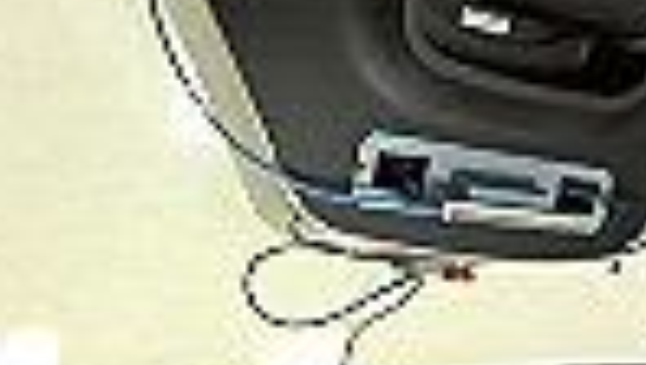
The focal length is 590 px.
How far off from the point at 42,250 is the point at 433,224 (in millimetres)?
534

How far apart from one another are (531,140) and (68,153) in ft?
1.775

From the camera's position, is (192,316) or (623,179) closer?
(623,179)

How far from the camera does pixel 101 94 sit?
0.721m

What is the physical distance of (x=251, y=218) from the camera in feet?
2.595

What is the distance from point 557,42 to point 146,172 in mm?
503

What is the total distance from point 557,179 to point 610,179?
5.3cm

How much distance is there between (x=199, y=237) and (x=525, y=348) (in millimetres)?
554

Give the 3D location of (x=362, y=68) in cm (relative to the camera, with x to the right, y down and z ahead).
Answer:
(2.7, -7.6, 39.8)

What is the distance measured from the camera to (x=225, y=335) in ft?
2.726

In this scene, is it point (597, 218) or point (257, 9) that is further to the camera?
point (597, 218)

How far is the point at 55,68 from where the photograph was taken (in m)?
0.707

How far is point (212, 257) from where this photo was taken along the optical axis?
0.796 metres

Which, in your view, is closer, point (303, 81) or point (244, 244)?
point (303, 81)

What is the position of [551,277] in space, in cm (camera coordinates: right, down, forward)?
(36.7, 15.2, 91.1)

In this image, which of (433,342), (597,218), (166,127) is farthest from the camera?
(433,342)

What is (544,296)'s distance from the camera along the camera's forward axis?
0.917 meters

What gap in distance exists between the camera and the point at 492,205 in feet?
1.343

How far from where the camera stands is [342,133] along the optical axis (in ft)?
1.334

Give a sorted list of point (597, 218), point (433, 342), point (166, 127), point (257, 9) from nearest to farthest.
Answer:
point (257, 9)
point (597, 218)
point (166, 127)
point (433, 342)

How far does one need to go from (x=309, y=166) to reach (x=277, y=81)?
6.0 centimetres

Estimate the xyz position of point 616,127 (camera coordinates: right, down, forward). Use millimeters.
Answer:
(239, -46, 459)

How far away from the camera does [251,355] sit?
847mm
